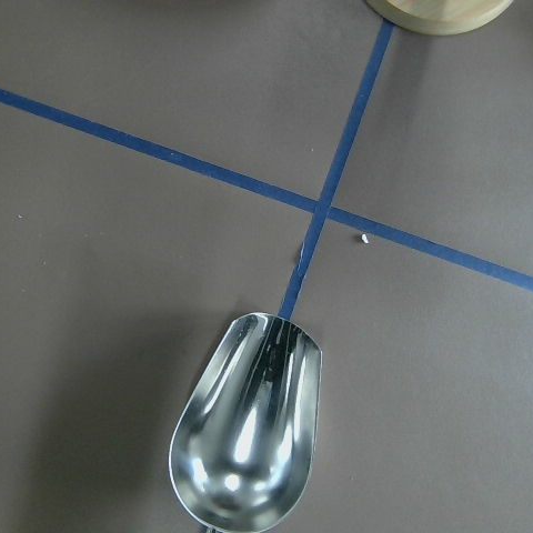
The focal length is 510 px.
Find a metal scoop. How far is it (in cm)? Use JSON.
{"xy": [243, 441], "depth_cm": 36.3}
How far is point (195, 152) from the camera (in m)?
0.40
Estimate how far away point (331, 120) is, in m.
0.40
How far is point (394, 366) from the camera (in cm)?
39.5
